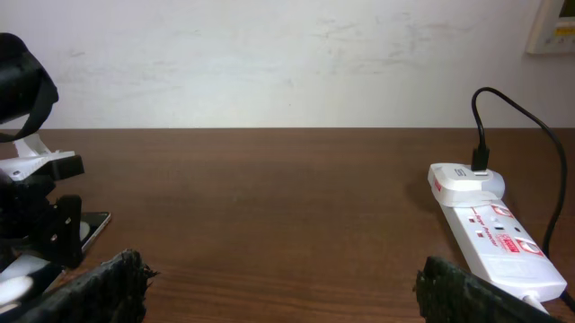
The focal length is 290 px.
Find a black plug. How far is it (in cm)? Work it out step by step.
Location: (480, 160)
Endpoints: (478, 170), (482, 146)
Size in the image = √((482 − 478)² + (170 − 146)²) = 24 px
True size ≈ 2.8 cm
Distance from the camera = focal length × true size ÷ size in the image = 290 × 2.8 ÷ 24 = 33.8 cm
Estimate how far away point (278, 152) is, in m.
0.542
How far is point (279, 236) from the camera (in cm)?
34.9
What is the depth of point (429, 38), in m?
0.519
